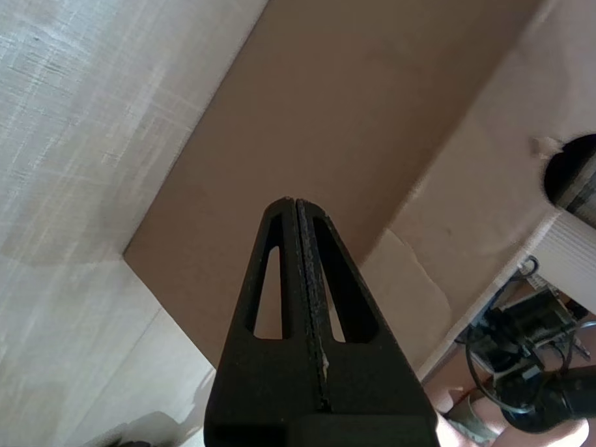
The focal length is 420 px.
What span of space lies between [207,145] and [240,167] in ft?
0.08

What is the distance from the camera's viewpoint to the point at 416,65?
14.8 cm

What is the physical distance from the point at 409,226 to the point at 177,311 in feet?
0.36

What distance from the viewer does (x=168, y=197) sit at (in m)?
0.20

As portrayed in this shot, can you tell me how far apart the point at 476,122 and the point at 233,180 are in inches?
3.74

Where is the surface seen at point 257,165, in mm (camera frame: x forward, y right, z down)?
(176, -17, -24)

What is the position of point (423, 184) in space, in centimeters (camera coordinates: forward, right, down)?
(14.6, 4.1, -1.3)

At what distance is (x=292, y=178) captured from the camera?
168 millimetres

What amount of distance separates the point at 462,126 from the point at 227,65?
0.11 metres

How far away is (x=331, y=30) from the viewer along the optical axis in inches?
6.50

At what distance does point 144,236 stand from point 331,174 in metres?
0.11

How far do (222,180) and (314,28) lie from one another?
0.237 feet

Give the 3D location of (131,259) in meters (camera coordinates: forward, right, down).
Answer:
(0.213, -0.087, 0.018)

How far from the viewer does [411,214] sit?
0.15m

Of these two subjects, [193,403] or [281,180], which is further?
[193,403]

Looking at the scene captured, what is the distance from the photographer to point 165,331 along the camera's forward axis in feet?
1.03

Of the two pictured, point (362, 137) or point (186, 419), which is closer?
point (362, 137)

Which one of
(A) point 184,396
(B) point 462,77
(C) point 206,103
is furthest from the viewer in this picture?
(A) point 184,396

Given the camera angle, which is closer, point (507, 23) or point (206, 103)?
point (507, 23)

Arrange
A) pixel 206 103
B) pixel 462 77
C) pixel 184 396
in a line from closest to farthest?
1. pixel 462 77
2. pixel 206 103
3. pixel 184 396

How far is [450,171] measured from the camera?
0.14 metres

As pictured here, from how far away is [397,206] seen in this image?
0.15m

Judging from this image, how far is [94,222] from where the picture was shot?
0.19m
